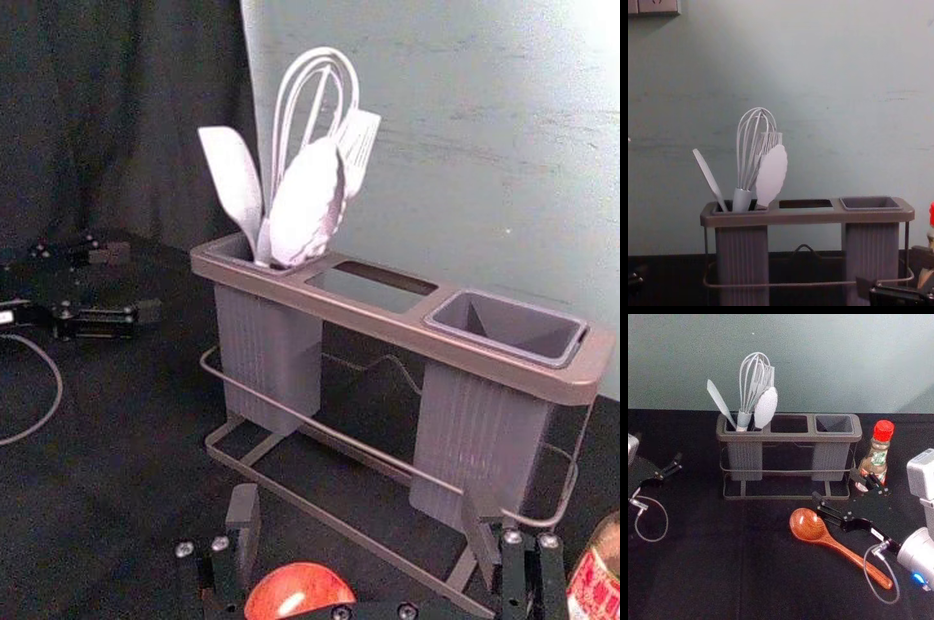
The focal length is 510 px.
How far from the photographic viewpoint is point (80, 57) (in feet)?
2.502

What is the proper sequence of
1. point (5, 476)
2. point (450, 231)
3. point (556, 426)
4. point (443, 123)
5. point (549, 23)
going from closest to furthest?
point (5, 476) → point (556, 426) → point (549, 23) → point (443, 123) → point (450, 231)

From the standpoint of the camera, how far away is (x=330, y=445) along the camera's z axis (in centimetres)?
39.7

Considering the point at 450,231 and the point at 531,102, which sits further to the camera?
the point at 450,231

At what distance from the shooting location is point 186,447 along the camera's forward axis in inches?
15.54

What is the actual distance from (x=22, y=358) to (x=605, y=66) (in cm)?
73.7

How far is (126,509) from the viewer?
34.3 centimetres

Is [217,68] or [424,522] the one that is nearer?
[424,522]

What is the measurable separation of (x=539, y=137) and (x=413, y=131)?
19.1 cm

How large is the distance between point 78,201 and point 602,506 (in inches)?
32.43

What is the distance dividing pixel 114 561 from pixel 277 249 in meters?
0.213

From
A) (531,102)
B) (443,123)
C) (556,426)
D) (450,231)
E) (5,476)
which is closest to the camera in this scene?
(5,476)

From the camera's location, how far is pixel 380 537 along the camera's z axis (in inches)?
12.79

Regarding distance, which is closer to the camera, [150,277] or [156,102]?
[150,277]

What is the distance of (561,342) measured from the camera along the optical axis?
0.244m

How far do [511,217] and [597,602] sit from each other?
0.609m

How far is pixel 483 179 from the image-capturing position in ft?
2.480

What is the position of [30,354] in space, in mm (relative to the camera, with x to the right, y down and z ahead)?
(-271, 43, 499)

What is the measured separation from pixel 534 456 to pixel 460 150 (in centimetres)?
62.4

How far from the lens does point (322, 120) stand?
2.923ft

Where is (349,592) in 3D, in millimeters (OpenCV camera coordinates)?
(21, 150, 267)

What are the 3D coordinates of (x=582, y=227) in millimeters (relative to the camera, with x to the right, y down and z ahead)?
(382, -115, 696)

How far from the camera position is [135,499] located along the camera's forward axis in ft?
1.150
